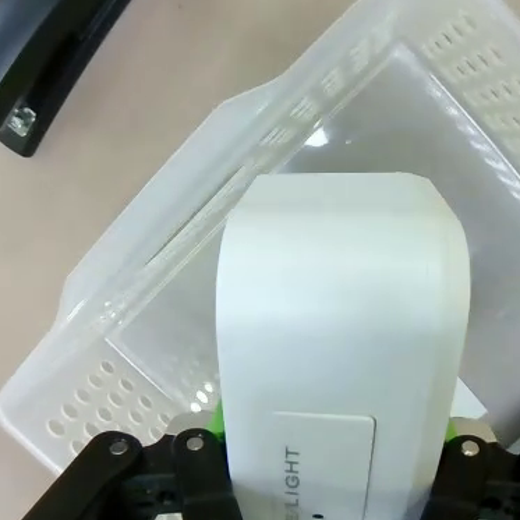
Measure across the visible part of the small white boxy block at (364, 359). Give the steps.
Real size ≈ 4.2 cm
Opposite edges: (218, 359), (460, 359)
Size in the image = 460 - 218 = 242 px
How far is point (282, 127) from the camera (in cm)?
20.3
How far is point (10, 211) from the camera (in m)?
0.241
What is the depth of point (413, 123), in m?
0.196
